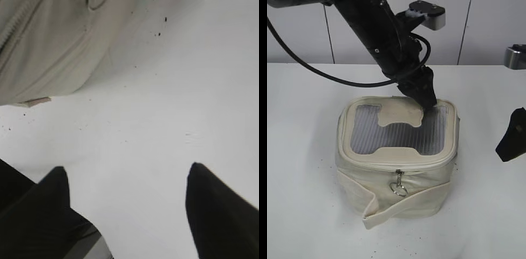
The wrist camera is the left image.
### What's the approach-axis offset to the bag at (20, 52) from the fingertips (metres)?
About 0.047 metres

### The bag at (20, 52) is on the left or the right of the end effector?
Left

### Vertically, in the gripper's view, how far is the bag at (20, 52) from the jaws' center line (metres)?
Up 0.049 metres

